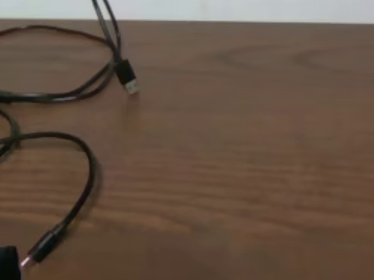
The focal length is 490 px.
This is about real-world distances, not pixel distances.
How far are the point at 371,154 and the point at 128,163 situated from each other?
0.193 metres

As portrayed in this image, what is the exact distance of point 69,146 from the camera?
411 mm

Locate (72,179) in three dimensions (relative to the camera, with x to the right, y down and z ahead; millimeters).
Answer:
(-85, 29, 377)

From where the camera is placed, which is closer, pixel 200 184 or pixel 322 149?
pixel 200 184

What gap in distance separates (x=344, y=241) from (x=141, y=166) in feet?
0.533

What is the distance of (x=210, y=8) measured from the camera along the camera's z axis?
597mm

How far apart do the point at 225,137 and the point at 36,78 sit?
0.217 metres

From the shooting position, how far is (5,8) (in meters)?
0.632

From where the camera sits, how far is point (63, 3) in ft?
2.028

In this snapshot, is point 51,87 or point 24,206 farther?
point 51,87

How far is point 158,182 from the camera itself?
0.368m

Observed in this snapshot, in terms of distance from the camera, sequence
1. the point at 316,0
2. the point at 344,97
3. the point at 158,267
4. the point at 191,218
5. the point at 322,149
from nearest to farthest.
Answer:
the point at 158,267, the point at 191,218, the point at 322,149, the point at 344,97, the point at 316,0

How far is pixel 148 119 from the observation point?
43.5 centimetres

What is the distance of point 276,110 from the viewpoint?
43.5cm

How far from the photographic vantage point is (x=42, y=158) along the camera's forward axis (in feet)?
1.312

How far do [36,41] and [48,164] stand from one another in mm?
241

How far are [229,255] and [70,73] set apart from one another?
0.941ft

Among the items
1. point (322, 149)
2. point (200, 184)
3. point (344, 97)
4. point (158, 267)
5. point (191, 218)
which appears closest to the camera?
point (158, 267)

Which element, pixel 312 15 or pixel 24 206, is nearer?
pixel 24 206

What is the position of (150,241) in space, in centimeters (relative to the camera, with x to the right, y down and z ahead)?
(-2.3, 6.5, 32.2)

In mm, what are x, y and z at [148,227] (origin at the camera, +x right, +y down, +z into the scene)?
(-25, 57, 333)

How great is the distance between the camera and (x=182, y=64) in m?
0.516

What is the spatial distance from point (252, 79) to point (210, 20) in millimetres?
158
